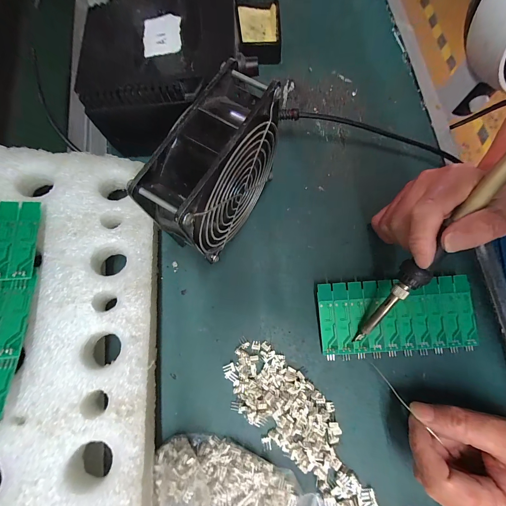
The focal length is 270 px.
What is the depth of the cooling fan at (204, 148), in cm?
22.2
